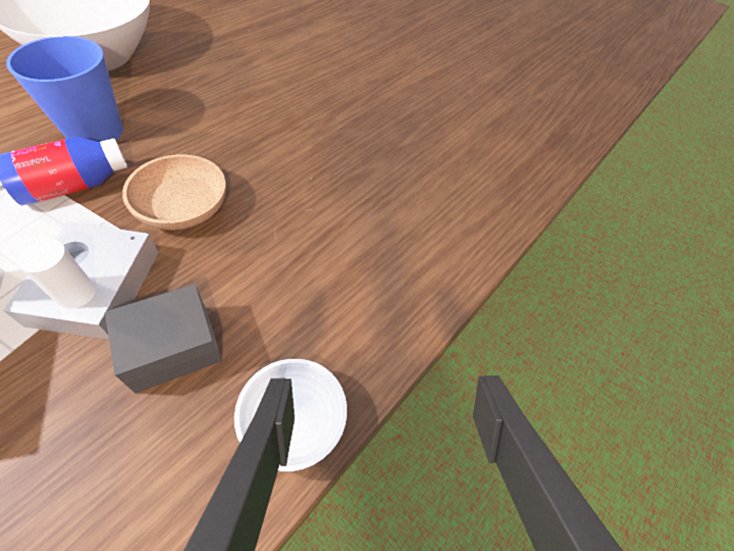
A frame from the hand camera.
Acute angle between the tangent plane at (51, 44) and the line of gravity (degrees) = 10 degrees
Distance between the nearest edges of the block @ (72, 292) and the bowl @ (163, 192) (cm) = 1.5 cm
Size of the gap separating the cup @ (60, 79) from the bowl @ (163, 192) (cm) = 8.2 cm
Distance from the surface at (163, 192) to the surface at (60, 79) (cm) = 13.3 cm
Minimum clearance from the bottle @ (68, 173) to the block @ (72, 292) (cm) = 5.3 cm
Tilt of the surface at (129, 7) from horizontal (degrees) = 56 degrees
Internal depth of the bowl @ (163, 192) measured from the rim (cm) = 2.0 cm
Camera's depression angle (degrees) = 55 degrees
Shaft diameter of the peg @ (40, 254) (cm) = 2.9 cm
